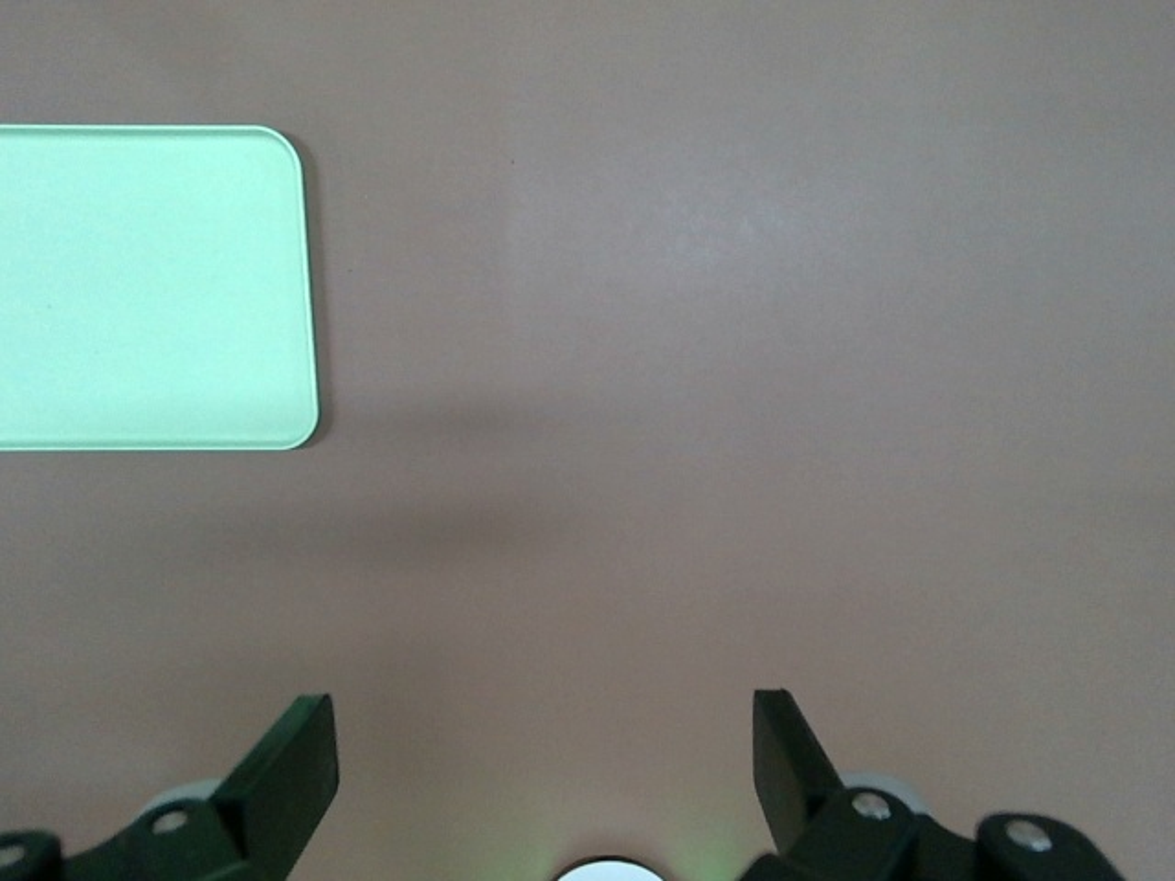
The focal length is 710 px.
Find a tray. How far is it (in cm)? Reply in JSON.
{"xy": [156, 329], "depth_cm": 60.2}
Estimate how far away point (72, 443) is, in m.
0.619
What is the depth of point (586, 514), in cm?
63.6
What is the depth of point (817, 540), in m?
0.642
